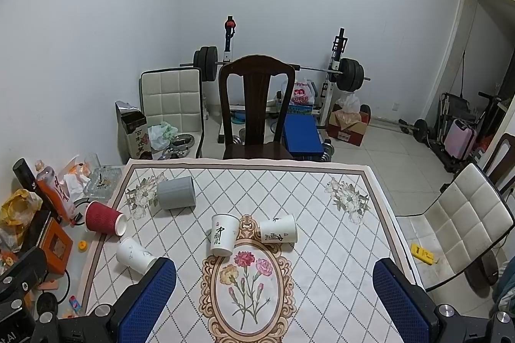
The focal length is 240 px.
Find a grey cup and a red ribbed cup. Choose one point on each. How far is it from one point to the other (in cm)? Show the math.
Grey cup: at (176, 193), depth: about 59.7 cm
Red ribbed cup: at (104, 218), depth: about 51.0 cm
Offset across the image: about 20.1 cm
Depth offset = 59.7 - 51.0 = 8.7 cm
Total distance = sqrt(offset across the image^2 + depth offset^2) = sqrt(20.1^2 + 8.7^2) = 21.9 cm
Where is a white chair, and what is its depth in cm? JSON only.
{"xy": [463, 222], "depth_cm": 87.0}
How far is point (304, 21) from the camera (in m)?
1.818
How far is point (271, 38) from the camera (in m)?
1.933
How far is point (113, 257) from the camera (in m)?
0.508
